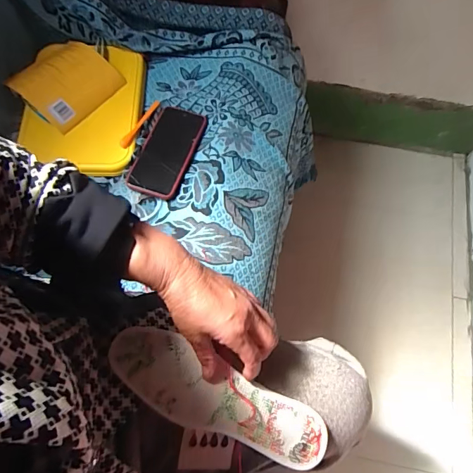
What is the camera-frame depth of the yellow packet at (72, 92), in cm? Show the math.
Opposite edges: (33, 110), (99, 52)
True size across the view ≈ 14.3 cm
Size in the image = √((99 - 33)² + (110 - 52)²) = 88 px
Focal length ≈ 410 px
Depth = focal length × true size / size in the image = 410 × 14.3 / 88 = 66.6 cm
